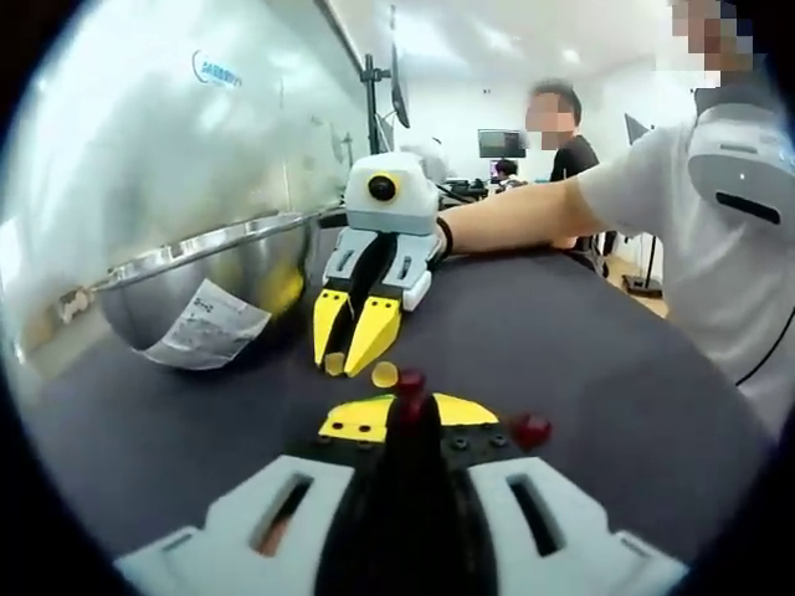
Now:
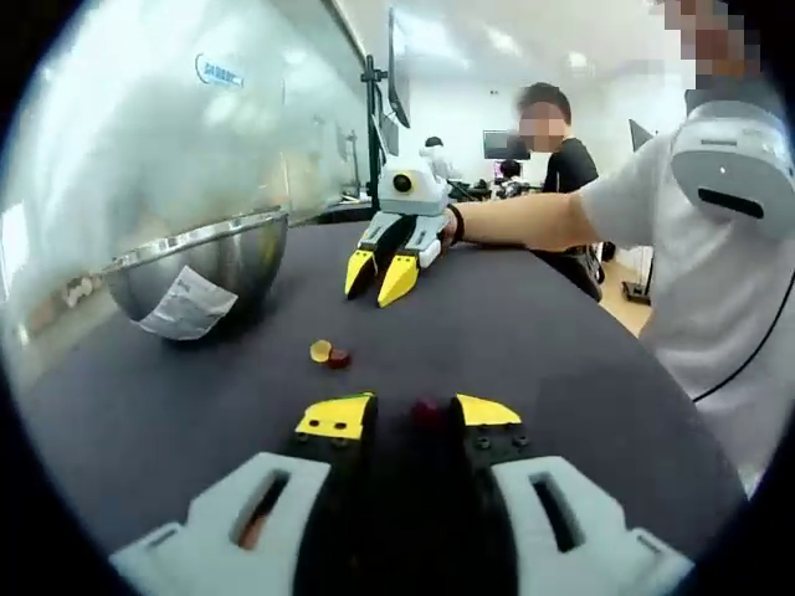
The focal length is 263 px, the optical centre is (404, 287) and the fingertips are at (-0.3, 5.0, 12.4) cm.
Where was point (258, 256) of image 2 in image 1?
[293, 263]
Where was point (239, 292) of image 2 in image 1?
[271, 309]
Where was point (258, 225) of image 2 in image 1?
[290, 227]
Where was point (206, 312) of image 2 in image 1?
[233, 336]
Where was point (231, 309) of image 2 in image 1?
[262, 331]
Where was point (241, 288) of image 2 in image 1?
[274, 305]
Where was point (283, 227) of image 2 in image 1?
[310, 230]
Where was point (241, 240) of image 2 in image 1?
[270, 245]
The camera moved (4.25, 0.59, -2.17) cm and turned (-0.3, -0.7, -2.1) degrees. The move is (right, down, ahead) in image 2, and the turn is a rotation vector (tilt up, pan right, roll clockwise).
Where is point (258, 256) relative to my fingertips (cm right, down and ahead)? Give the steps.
Match in image 1: (293, 263)
Lens distortion: too large to triangulate
Depth: about 17.3 cm
Right of the camera: about -10.8 cm
Down from the camera: about -2.3 cm
Offset = (right, down, depth) - fingertips = (-10.8, -2.3, 17.3) - (-0.3, 5.0, 12.4) = (-10.5, -7.3, 4.9) cm
If I closed now, would that point be between the fingertips? no
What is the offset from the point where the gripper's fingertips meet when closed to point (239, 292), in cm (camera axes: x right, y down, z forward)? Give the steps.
Match in image 1: (271, 309)
Lens distortion: too large to triangulate
Depth: about 16.7 cm
Right of the camera: about -12.3 cm
Down from the camera: about 0.4 cm
Offset = (right, down, depth) - fingertips = (-12.3, 0.4, 16.7) - (-0.3, 5.0, 12.4) = (-12.0, -4.6, 4.3) cm
If I closed now, would that point be between the fingertips? no
